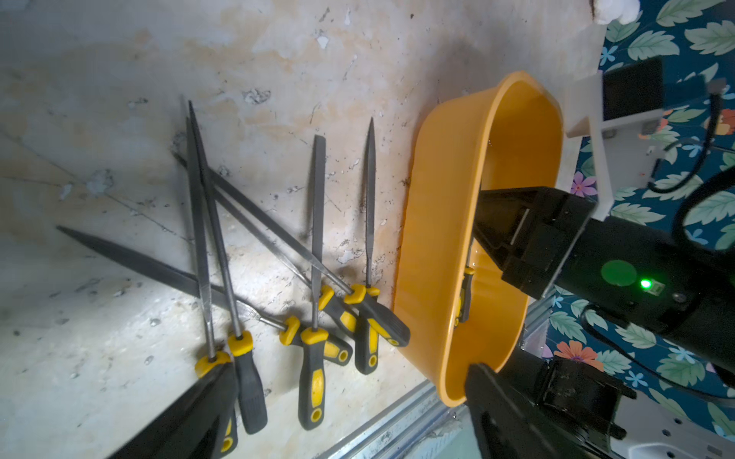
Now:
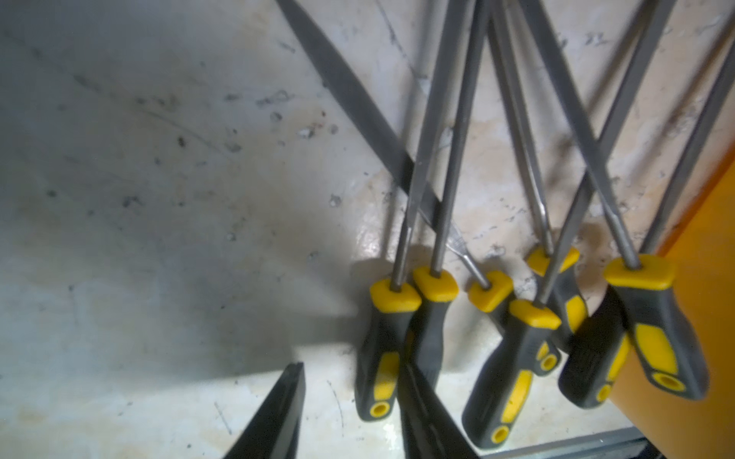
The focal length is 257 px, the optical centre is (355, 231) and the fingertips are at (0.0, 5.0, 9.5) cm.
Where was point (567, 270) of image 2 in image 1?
[329, 301]
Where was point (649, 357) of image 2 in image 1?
[381, 333]
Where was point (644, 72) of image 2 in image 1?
[325, 196]
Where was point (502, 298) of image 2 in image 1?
[294, 332]
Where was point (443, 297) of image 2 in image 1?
[247, 351]
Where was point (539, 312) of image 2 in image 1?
[313, 333]
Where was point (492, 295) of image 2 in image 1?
[287, 334]
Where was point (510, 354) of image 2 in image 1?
[307, 363]
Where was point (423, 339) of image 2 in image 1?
[242, 381]
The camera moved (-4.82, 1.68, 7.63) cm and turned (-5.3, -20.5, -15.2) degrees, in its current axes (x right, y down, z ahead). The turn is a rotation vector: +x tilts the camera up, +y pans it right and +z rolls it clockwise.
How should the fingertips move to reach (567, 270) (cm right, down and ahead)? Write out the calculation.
Match in image 1: (329, 301)
Lens distortion: small
With the camera's turn undone = (329, 301) rotated by (5.3, 20.5, 15.2) degrees = (406, 280)
Parallax in x = 406 - 567 = -161 px
Pixels from centre = 406 - 355 = 51 px
Depth = (focal length * move right - pixels from centre * move ahead) / parallax = (257 * (-4.82) - 51 * 7.63) / (-161) = (-1238.74 - 389.13) / (-161) = -1627.87 / (-161) = 10.1 cm
Right of the camera = (x - centre x) * depth / focal length = (567 - 355) * 10.1 / 257 = 8.3 cm
Down from the camera = (y - centre y) * depth / focal length = (270 - 231) * 10.1 / 257 = 1.5 cm
Offset = (right, down, depth) - fingertips = (8.3, 1.5, 10.1) - (0.0, 5.0, 9.5) = (8.3, -3.5, 0.6) cm
Between the fingers? no
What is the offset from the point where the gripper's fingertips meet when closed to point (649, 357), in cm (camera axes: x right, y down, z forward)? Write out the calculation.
Match in image 1: (381, 333)
Lens distortion: small
With the camera's turn undone = (381, 333) rotated by (5.3, 20.5, 15.2) degrees = (450, 330)
Parallax in x = 450 - 649 = -199 px
Pixels from centre = 450 - 355 = 95 px
Depth = (focal length * move right - pixels from centre * move ahead) / parallax = (257 * (-4.82) - 95 * 7.63) / (-199) = (-1238.74 - 724.85) / (-199) = -1963.59 / (-199) = 9.9 cm
Right of the camera ~ 11.4 cm
Down from the camera ~ 4.6 cm
Offset = (right, down, depth) - fingertips = (11.4, 4.6, 9.9) - (0.0, 5.0, 9.5) = (11.4, -0.4, 0.4) cm
Between the fingers? no
